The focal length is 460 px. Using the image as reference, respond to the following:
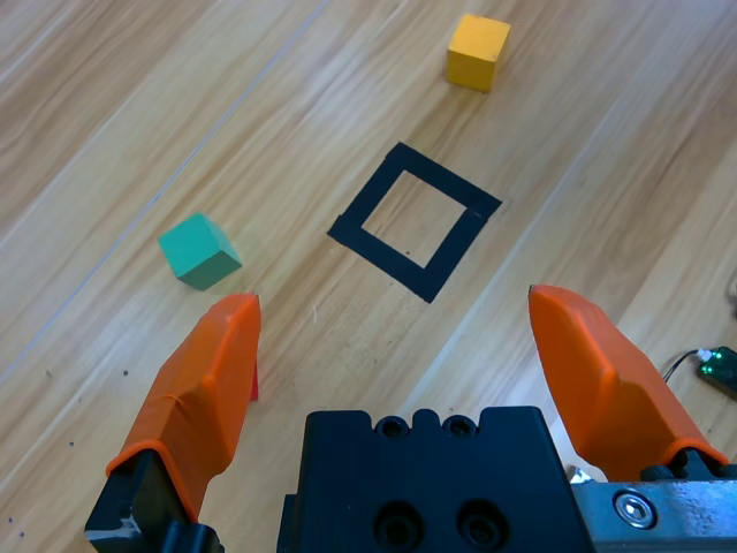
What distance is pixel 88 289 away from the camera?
0.39 m

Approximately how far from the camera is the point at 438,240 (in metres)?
0.36

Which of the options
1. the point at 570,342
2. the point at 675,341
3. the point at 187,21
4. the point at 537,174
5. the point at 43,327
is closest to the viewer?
the point at 570,342

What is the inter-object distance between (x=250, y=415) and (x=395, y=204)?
0.663 ft

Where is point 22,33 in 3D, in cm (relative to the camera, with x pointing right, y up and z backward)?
(-37.6, 26.8, -48.9)

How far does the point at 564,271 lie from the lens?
0.34 m

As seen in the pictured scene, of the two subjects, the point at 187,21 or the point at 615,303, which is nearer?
the point at 615,303

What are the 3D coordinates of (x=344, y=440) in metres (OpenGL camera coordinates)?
(-0.004, -0.027, -0.076)

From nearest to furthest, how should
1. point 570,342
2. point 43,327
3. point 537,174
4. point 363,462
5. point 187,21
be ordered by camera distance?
point 363,462 < point 570,342 < point 537,174 < point 43,327 < point 187,21

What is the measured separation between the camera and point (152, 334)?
14.69 inches

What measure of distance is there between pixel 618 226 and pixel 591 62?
0.15 meters

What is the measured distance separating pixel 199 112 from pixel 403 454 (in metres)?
0.43

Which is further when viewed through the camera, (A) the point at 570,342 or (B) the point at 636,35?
(B) the point at 636,35

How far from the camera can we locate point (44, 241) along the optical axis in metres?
0.41

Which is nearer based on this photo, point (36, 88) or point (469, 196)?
point (469, 196)

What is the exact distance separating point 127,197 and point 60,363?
155 millimetres

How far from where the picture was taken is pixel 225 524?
0.33m

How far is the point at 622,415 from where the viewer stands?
94 mm

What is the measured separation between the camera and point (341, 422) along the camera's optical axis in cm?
8.0

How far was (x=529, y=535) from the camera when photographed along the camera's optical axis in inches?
2.39

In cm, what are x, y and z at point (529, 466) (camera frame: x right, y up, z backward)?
(2.5, -2.9, -7.0)

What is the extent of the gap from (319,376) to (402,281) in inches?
3.80
